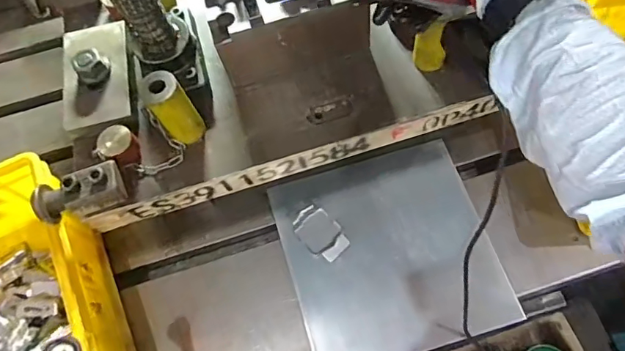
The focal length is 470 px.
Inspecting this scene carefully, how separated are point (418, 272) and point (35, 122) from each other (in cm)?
63.4

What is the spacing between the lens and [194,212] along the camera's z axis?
665mm

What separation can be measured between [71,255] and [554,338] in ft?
2.131

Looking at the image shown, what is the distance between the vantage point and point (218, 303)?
2.107 ft

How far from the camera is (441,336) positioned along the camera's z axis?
57.7 centimetres

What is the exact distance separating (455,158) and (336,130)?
21.4 cm

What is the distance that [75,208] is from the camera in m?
0.526

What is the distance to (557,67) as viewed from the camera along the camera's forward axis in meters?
0.323

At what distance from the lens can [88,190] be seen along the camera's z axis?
52.6 cm

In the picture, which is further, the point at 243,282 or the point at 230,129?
the point at 243,282

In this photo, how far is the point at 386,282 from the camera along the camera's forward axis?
610 millimetres

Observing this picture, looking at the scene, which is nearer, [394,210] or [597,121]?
[597,121]

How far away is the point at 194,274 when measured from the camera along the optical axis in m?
0.656

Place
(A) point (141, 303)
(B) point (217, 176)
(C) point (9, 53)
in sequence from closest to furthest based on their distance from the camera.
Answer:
(B) point (217, 176) < (A) point (141, 303) < (C) point (9, 53)

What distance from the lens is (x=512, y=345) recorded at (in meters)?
0.692

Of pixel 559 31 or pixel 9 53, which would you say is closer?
pixel 559 31

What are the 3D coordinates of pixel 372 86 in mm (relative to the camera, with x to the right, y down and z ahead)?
(75, -112, 582)

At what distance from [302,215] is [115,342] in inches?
10.83

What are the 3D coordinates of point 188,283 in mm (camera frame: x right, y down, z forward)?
(-167, 146, 650)

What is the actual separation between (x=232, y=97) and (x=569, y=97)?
1.294 ft

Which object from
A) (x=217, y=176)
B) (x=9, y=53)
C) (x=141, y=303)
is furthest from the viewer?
(x=9, y=53)

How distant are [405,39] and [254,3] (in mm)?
204

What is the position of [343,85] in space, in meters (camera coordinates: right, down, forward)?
(0.040, -0.114, 0.587)
